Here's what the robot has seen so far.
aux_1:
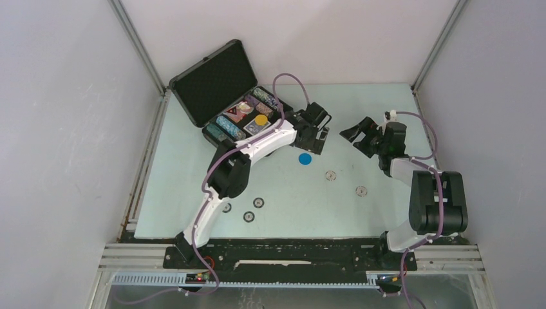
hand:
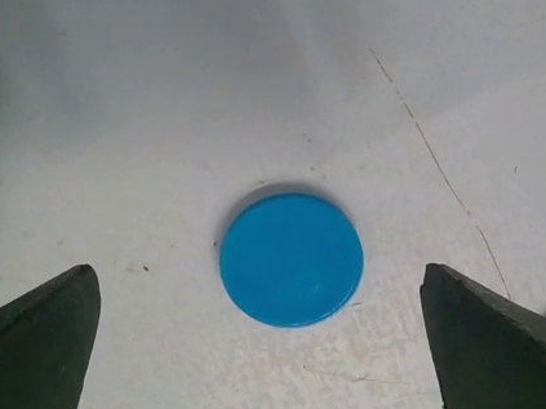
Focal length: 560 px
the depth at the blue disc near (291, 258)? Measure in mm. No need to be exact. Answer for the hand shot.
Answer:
193 millimetres
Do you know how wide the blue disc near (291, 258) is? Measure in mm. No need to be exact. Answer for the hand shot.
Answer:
50 millimetres
